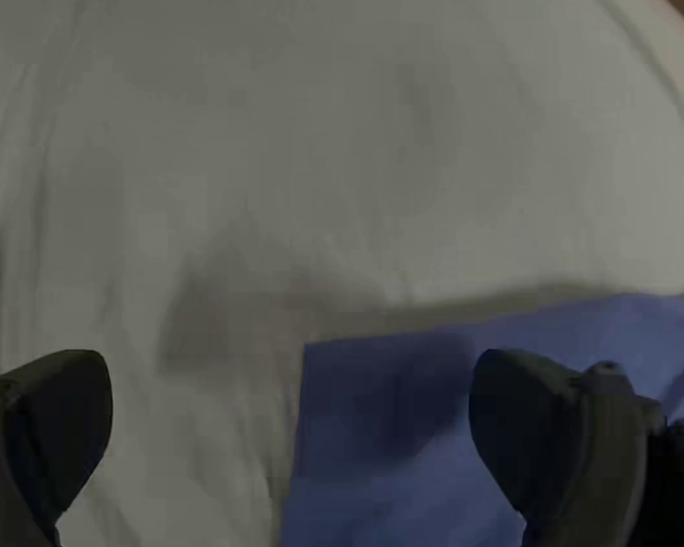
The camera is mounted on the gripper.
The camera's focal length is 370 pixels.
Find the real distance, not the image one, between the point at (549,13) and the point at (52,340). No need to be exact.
0.50 metres
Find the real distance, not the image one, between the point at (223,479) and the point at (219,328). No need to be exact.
0.07 metres
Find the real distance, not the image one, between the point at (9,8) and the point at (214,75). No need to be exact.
0.30 metres
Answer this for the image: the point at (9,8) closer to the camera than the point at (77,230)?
no
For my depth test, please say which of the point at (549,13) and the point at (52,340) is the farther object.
the point at (549,13)
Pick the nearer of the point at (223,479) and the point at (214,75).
the point at (223,479)
